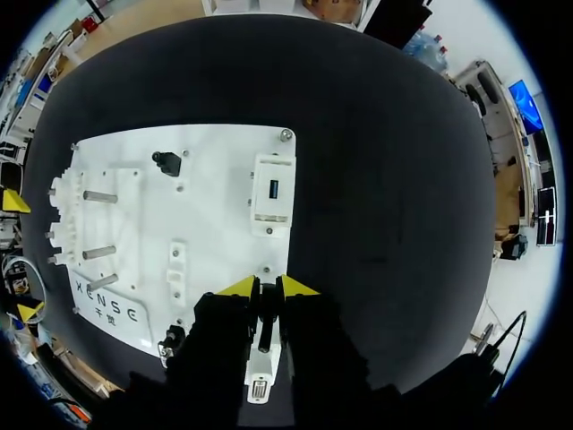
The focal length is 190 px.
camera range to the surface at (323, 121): 16.1cm
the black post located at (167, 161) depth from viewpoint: 11.2cm
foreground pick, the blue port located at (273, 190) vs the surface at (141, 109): the blue port located at (273, 190)
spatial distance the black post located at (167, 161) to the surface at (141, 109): 11.7cm
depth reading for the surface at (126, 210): 13.8cm
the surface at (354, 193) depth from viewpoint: 16.0cm
